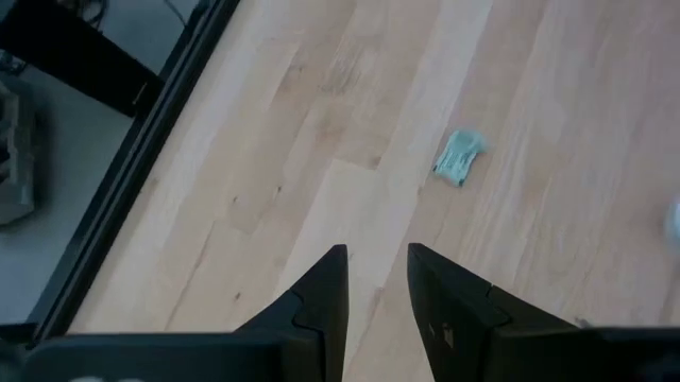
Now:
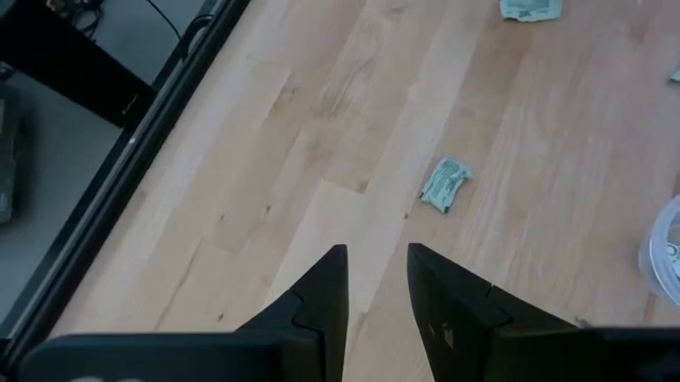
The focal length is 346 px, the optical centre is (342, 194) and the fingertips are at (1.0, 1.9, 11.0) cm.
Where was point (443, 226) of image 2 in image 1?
[458, 200]
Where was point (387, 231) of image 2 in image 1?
[400, 207]
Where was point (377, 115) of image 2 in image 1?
[388, 87]
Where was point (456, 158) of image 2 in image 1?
[470, 128]
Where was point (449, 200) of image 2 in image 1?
[464, 172]
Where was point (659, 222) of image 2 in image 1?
out of view
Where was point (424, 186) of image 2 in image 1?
[438, 159]
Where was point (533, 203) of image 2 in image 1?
[553, 172]
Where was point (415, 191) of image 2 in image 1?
[428, 164]
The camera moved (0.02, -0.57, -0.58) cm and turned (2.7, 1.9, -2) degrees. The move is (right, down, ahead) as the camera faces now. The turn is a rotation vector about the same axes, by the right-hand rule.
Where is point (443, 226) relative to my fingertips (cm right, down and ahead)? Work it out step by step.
In image 1: (458, 200)
Lens distortion: small
With the camera's turn undone = (458, 200) rotated by (-2.7, -1.9, 2) degrees = (445, 220)
Parallax in y = 220 - 226 = -6 px, too small to triangulate
Depth ≈ 30.3 cm
Right of the camera = (x - centre x) * depth / focal length = (443 - 342) * 30.3 / 346 = 8.8 cm
Down from the camera = (y - centre y) * depth / focal length = (226 - 194) * 30.3 / 346 = 2.8 cm
Offset = (right, down, depth) - fingertips = (8.8, 2.8, 30.3) - (1.0, 1.9, 11.0) = (7.8, 0.9, 19.3) cm
Is that point where the fingertips would close? no
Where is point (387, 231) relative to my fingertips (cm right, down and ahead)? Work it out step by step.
In image 1: (400, 207)
Lens distortion: small
With the camera's turn undone = (400, 207) rotated by (-2.7, -1.9, 2) degrees = (388, 225)
Parallax in y = 225 - 231 = -6 px, too small to triangulate
Depth ≈ 31.3 cm
Right of the camera = (x - centre x) * depth / focal length = (387 - 342) * 31.3 / 346 = 4.1 cm
Down from the camera = (y - centre y) * depth / focal length = (231 - 194) * 31.3 / 346 = 3.3 cm
Offset = (right, down, depth) - fingertips = (4.1, 3.3, 31.3) - (1.0, 1.9, 11.0) = (3.1, 1.4, 20.3) cm
Is that point where the fingertips would close? no
